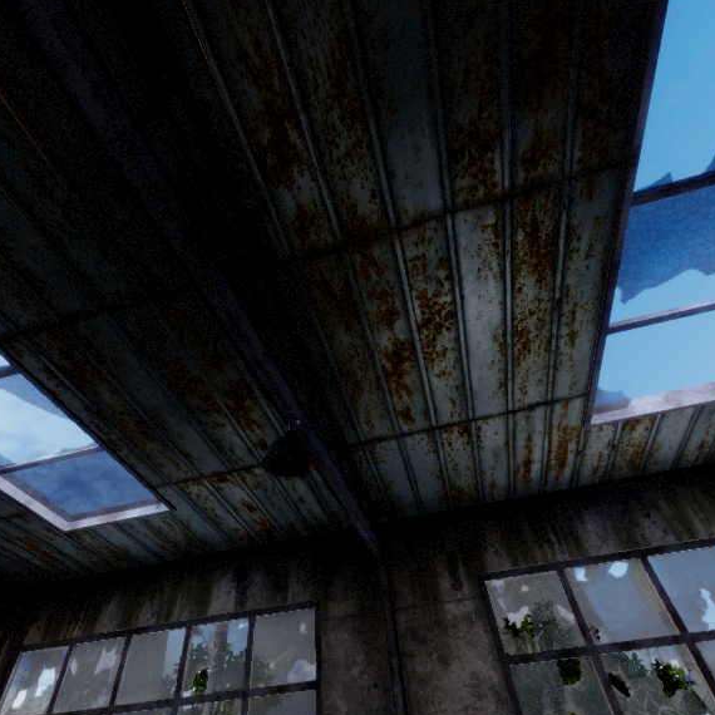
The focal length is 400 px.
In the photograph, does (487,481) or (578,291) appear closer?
(578,291)

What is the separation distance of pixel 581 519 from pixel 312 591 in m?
4.24

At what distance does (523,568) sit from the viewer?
19.0ft

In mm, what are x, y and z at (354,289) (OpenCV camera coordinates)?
(-31, -654, 3883)

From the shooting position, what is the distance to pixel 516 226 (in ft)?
11.8

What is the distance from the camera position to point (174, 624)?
6.41m

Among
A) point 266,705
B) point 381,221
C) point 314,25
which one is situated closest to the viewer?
point 314,25

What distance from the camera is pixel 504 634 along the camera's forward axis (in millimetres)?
19450

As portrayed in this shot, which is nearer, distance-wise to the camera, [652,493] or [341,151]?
[341,151]

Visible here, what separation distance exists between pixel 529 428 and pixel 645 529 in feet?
7.76

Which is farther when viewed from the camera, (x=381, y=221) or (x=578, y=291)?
(x=578, y=291)

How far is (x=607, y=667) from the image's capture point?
63.9ft

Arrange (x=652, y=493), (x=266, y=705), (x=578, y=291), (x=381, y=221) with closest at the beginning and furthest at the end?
(x=381, y=221)
(x=578, y=291)
(x=652, y=493)
(x=266, y=705)

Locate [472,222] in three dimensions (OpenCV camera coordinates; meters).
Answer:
(1.00, -1.17, 3.55)

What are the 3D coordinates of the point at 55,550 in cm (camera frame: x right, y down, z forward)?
(-518, 331, 666)

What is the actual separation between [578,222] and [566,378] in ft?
6.37

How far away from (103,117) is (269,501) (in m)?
5.44

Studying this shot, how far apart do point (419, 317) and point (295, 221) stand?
1552 millimetres

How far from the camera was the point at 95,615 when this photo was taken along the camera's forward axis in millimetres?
6758

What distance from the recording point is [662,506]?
5871 mm

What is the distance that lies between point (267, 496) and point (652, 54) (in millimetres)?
6223

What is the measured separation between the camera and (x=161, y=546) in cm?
678

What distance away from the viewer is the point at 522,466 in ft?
19.3
